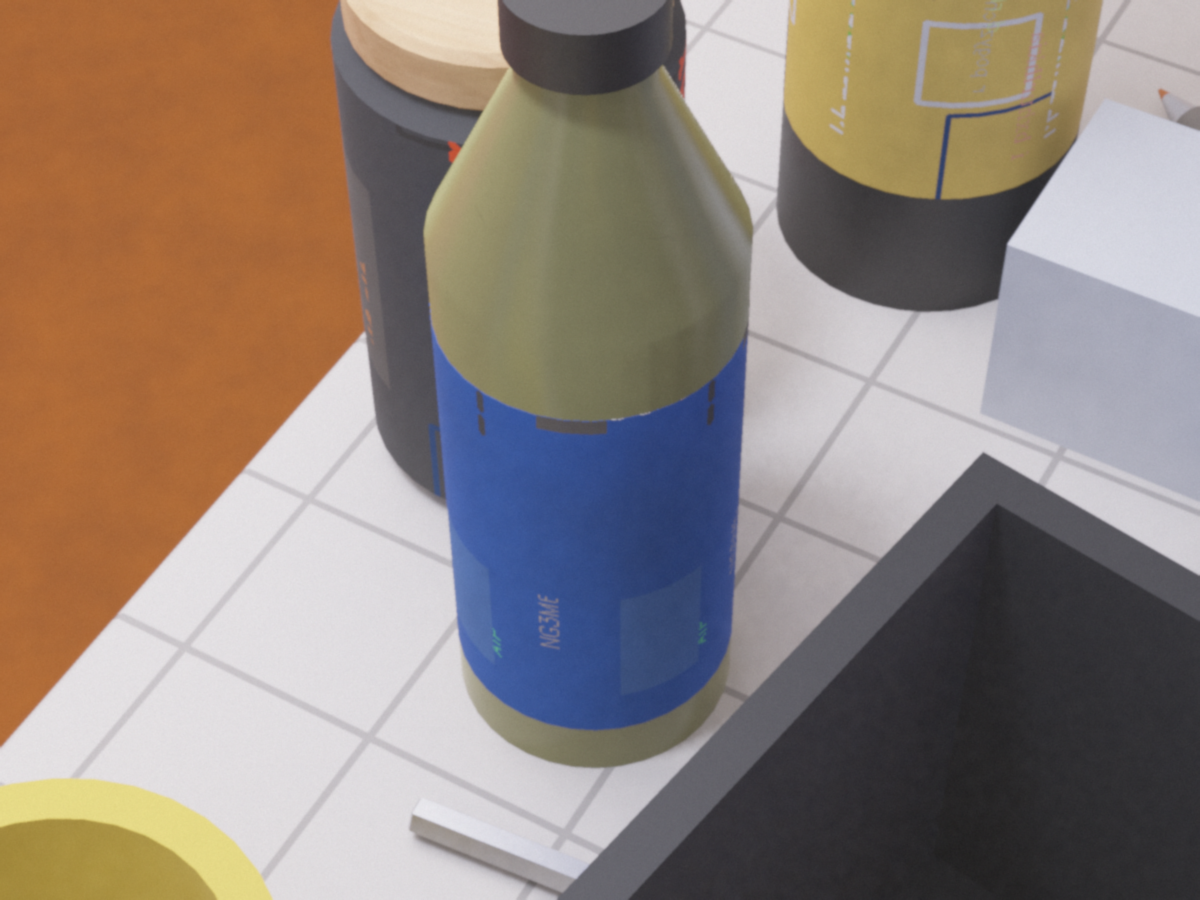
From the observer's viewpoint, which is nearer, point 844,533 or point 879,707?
point 879,707

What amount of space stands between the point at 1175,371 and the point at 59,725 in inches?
10.48

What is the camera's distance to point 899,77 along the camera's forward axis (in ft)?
1.873

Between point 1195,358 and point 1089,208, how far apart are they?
44 millimetres

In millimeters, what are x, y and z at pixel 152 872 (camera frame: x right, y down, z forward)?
(-89, 84, 481)

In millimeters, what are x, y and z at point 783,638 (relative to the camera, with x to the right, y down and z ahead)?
(42, 43, 559)

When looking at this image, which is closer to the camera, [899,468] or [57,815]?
[57,815]

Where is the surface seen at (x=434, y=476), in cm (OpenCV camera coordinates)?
(-3.9, 0.6, 57.5)

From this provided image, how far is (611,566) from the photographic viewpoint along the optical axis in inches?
18.98

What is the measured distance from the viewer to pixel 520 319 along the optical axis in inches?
17.11

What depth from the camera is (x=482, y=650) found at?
52.2 cm

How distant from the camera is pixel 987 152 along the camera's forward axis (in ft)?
1.924

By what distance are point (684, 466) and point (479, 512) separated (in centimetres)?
4.4

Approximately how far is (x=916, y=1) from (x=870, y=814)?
195 millimetres

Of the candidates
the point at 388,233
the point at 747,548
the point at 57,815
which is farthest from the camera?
the point at 747,548

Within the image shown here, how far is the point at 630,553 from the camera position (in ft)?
1.575

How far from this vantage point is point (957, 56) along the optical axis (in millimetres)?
562

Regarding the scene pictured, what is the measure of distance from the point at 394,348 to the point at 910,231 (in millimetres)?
139

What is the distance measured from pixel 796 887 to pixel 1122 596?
0.082m

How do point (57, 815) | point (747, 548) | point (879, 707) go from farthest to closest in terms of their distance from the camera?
point (747, 548) > point (57, 815) > point (879, 707)

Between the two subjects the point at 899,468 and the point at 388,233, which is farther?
the point at 899,468

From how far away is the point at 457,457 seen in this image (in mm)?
479

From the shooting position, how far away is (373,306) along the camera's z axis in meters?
0.550
